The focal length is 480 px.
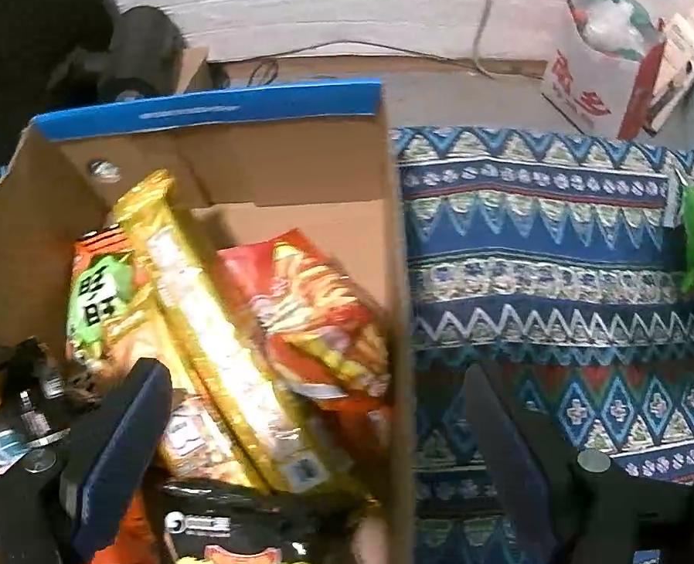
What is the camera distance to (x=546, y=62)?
33.65 inches

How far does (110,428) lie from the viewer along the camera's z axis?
8.0cm

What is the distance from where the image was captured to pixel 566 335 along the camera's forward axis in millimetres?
276

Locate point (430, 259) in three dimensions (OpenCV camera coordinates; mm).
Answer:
(53, -14, 302)

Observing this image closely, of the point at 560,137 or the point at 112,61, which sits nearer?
the point at 560,137

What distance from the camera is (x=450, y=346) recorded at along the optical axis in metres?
0.275

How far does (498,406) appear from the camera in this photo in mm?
95

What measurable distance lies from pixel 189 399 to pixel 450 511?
150 mm

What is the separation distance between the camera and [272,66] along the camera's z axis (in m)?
0.913

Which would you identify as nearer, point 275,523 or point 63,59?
point 275,523

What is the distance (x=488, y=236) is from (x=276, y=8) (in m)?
0.719

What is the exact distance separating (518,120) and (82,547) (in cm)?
92.7

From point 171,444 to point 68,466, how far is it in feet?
0.538

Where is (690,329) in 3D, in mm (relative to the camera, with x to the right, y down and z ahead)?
(255, 41, 284)

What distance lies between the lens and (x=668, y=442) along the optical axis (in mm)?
252

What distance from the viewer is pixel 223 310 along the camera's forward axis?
235mm

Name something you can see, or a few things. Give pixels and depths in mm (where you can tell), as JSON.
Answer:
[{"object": "patterned counter", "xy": [589, 259], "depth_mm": 302}, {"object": "blue-rimmed cardboard box", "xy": [195, 197]}]

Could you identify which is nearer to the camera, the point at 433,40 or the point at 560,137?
the point at 560,137
